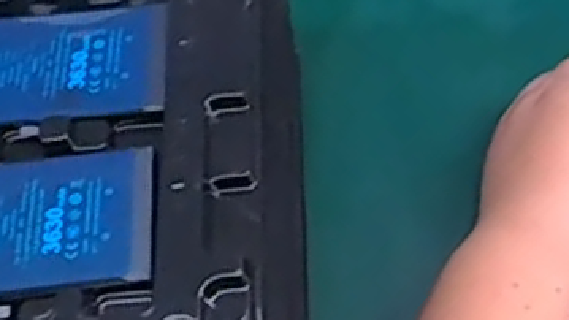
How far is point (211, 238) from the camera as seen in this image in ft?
0.902

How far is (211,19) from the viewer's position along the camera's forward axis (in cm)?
30.8

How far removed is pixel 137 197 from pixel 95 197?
0.040ft

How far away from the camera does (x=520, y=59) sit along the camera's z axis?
1.545ft

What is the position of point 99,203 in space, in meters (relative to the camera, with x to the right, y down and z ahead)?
(-0.054, 0.013, 0.278)

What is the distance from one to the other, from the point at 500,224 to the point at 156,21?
0.152 m

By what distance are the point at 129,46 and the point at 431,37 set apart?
0.221 meters

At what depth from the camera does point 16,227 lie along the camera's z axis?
0.909 feet

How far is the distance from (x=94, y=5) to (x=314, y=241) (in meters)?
0.155

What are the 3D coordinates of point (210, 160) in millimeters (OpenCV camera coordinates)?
(-22, 0, 281)

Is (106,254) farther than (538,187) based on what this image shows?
No

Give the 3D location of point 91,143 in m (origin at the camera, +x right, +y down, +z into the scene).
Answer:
(-0.059, -0.005, 0.292)

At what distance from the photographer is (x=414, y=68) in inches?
18.83

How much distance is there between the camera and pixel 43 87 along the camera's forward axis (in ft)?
0.998

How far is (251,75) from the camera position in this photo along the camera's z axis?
0.984 ft

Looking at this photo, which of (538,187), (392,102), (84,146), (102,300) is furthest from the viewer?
(392,102)

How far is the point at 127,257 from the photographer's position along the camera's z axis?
267mm

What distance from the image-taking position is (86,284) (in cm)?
26.3

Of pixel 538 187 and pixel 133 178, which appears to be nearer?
pixel 133 178

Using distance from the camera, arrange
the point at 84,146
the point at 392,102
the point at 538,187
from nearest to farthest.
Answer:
the point at 84,146, the point at 538,187, the point at 392,102

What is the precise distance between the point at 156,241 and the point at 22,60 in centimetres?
8.5

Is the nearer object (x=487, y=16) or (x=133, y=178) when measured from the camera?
(x=133, y=178)

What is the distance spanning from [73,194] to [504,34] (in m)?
0.277
